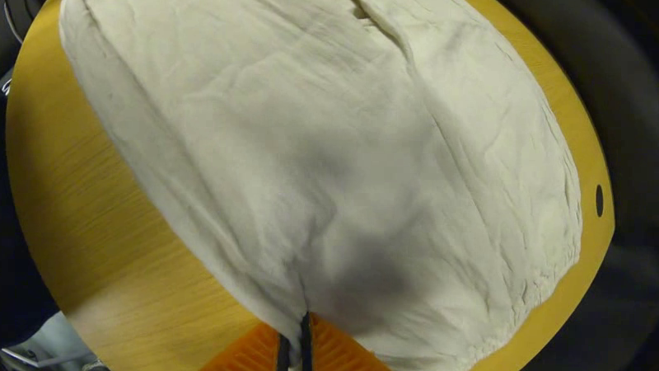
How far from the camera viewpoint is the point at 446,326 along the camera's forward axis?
5.41 inches

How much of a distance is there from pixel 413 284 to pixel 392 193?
5.9 cm

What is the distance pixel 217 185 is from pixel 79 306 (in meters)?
0.129

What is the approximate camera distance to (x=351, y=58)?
147mm

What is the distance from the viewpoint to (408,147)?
5.73 inches

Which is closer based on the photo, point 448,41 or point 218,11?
point 218,11

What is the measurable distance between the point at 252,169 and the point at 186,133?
0.040 meters

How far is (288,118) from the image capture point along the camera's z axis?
0.129m

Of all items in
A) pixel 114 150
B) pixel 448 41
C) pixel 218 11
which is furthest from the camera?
pixel 448 41

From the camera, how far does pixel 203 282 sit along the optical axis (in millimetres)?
112

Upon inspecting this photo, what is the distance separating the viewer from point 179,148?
0.114 m

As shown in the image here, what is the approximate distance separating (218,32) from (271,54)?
41mm

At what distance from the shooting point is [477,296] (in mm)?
149

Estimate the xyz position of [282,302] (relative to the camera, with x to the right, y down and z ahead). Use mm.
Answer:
(-22, 65, 117)

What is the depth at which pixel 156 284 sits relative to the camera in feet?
0.347

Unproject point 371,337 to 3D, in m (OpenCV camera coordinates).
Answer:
(0.026, 0.095, 0.125)

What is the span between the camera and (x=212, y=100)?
0.121m

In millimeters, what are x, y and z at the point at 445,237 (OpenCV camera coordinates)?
(69, 33, 144)

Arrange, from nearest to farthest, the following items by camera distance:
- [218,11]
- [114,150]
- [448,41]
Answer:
[114,150] < [218,11] < [448,41]

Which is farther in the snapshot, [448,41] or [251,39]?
[448,41]

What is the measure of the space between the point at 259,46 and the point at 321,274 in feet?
0.488

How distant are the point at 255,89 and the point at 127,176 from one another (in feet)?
0.279
